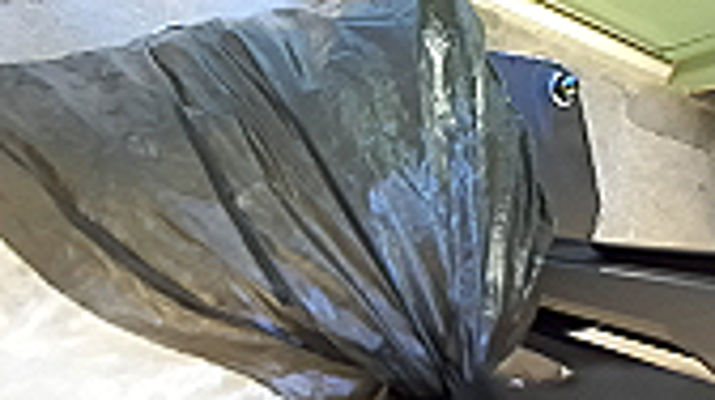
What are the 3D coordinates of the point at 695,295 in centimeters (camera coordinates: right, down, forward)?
(14.6, 4.1, 16.7)

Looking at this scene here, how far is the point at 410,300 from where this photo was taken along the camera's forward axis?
4.79 inches

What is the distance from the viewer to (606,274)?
192 millimetres

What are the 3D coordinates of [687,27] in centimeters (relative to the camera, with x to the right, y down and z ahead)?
(88.4, -46.3, 103.3)

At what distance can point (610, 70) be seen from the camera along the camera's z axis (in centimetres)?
112.4

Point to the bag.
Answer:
(321,193)

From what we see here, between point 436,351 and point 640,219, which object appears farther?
point 640,219

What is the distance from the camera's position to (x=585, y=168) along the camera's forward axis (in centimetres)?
62.6

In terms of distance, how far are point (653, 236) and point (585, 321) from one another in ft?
4.107

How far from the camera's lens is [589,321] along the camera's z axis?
204mm

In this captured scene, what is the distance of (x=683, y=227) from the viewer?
4.029ft

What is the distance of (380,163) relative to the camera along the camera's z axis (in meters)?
0.134

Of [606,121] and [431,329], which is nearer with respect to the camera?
[431,329]

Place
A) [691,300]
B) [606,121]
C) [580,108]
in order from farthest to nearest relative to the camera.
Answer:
1. [606,121]
2. [580,108]
3. [691,300]

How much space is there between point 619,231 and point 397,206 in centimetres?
127.0

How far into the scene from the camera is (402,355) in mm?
121

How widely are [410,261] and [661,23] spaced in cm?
130.4

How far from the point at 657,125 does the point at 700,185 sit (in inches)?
10.54
